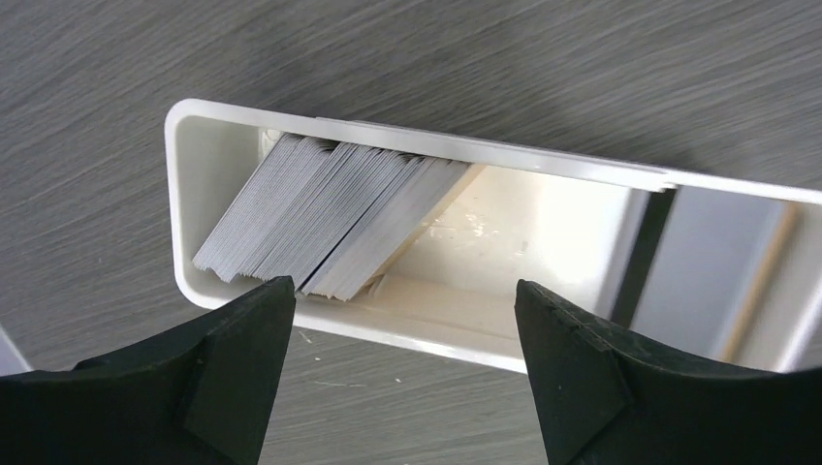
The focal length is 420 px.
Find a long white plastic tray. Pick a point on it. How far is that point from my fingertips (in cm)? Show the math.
Where the fingertips would meet: pixel (401, 285), depth ≈ 14.9 cm
Long white plastic tray: pixel (538, 225), depth ≈ 22.6 cm
Ahead = object depth - fingertip depth = 22.6 - 14.9 = 7.7 cm
Right of the fingertips ≈ 7.2 cm
Down from the fingertips ≈ -2.3 cm
Total distance = sqrt(ahead^2 + right^2 + down^2) = sqrt(7.7^2 + 7.2^2 + (-2.3)^2) = 10.8 cm
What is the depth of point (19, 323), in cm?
32.1
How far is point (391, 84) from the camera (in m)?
0.216
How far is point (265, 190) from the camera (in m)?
0.183
